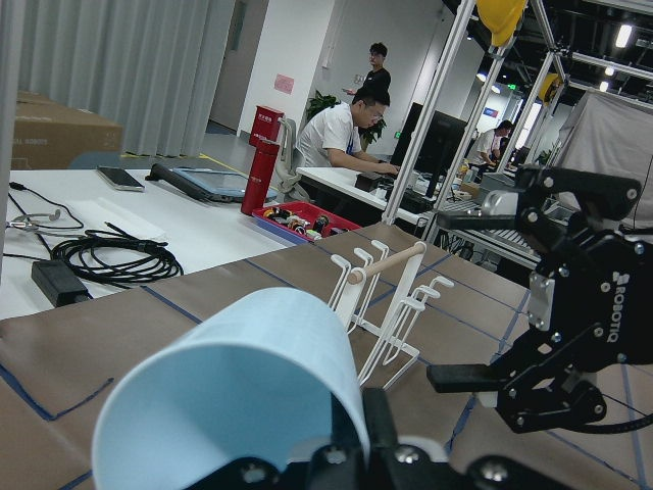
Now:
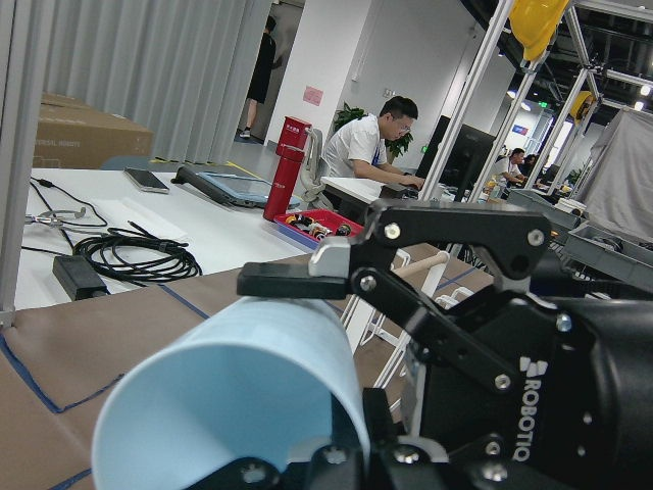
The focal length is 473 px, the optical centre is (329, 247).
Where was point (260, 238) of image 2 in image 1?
[239, 233]
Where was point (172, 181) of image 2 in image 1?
[147, 178]
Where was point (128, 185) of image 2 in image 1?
[101, 184]
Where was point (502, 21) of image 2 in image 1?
[470, 9]
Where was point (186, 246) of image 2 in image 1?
[165, 245]
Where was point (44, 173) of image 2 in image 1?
[15, 175]
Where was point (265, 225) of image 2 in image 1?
[243, 219]
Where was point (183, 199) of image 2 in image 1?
[158, 197]
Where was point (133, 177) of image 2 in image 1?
[106, 175]
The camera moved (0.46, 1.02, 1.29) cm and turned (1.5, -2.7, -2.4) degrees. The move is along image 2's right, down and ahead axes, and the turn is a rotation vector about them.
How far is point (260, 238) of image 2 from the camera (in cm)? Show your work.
In image 1: (239, 233)
Lens distortion: small
Corrected for the turn = (239, 233) rotated by (-1.5, 2.7, 2.4) degrees = (262, 242)
Disparity in y = 242 − 238 = 4 px, too small to triangulate
Depth by eye ≈ 124.0 cm
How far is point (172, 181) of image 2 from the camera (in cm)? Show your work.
In image 1: (147, 178)
Lens distortion: small
Corrected for the turn = (147, 178) rotated by (-1.5, 2.7, 2.4) degrees = (175, 185)
Disparity in y = 185 − 181 = 4 px, too small to triangulate
Depth by eye ≈ 142.6 cm
